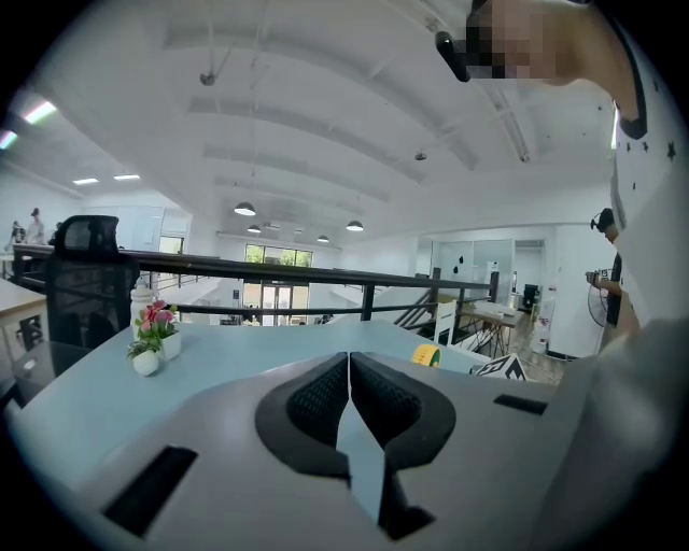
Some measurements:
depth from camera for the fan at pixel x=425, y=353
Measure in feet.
~0.8ft
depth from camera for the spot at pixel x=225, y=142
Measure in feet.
~8.2ft
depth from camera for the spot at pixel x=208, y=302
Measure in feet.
~16.0ft
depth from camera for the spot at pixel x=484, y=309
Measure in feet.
~4.3ft
